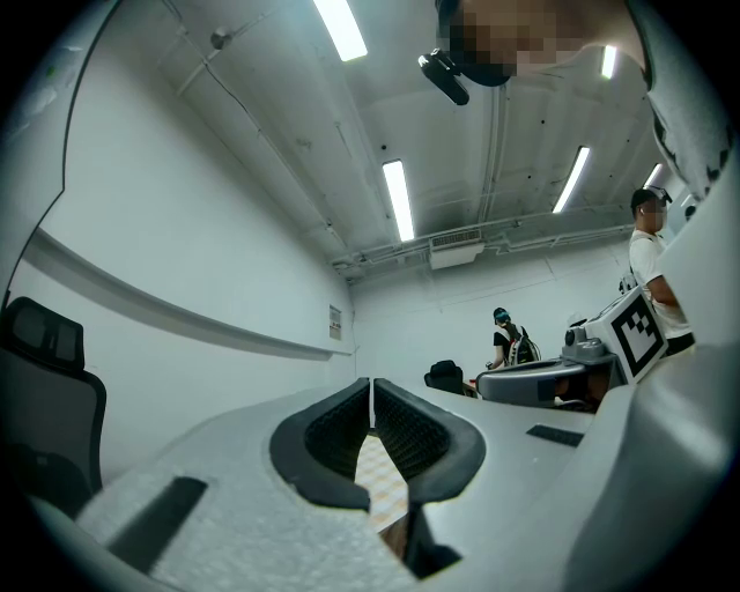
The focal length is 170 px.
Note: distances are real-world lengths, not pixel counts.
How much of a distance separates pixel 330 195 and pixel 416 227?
1627 mm

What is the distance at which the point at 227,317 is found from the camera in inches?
44.28

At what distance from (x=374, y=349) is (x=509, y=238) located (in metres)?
3.474

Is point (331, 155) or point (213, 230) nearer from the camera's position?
point (213, 230)

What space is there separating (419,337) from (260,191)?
128.54 inches

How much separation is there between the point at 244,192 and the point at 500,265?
14.108ft

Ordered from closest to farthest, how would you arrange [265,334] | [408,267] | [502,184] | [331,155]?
[265,334] < [331,155] < [502,184] < [408,267]

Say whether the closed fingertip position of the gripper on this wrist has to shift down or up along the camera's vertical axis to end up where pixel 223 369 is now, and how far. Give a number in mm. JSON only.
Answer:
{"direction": "down", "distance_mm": 568}

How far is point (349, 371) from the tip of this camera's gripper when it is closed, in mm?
3347

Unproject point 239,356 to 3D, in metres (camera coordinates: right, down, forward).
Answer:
(-1.154, 0.566, 1.279)

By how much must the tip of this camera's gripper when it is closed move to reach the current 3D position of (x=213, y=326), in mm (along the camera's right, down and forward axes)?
(-1272, 219, 999)

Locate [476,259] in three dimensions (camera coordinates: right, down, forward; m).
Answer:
(2.200, -0.690, 3.246)

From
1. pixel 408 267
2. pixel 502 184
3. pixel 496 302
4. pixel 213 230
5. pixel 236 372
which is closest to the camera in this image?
pixel 213 230

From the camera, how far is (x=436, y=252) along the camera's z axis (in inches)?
111.65

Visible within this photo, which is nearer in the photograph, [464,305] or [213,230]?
[213,230]

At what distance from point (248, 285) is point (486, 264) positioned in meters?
3.930

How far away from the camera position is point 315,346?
7.136 feet

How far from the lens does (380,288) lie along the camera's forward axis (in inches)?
143.21

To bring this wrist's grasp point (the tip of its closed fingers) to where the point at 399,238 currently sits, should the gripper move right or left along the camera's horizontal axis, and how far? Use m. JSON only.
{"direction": "right", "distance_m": 0.469}

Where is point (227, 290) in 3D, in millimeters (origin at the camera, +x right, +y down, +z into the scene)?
(-1147, -16, 1166)

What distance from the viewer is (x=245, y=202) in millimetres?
1446

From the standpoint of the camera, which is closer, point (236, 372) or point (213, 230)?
point (213, 230)

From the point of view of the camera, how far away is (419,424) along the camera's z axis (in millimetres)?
64

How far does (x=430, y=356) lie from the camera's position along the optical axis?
9.484 ft

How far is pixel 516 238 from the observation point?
280.6 cm

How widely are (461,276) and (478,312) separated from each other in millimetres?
774

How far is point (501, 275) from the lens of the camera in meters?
2.986
